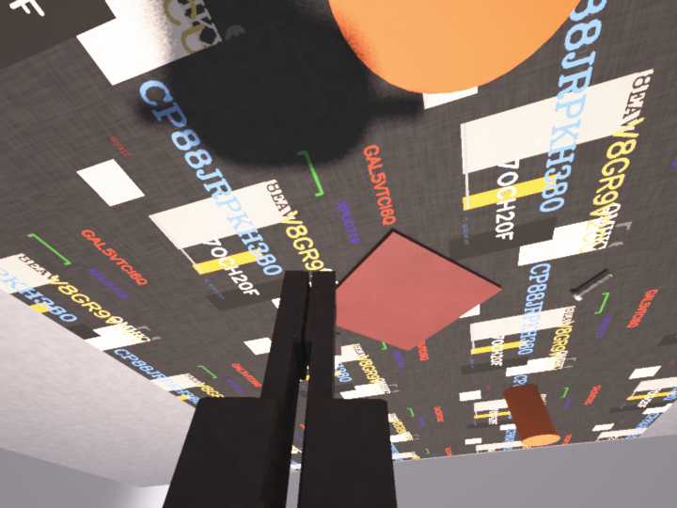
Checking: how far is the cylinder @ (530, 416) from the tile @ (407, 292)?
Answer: 22.1 centimetres
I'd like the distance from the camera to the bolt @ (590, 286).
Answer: 22.8 centimetres
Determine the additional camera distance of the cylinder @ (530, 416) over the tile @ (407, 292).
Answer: 9.7 centimetres
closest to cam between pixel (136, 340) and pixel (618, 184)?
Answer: pixel (618, 184)
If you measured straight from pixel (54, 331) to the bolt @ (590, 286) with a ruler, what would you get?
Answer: 256.3 centimetres
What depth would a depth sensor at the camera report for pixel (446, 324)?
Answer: 26.0 centimetres
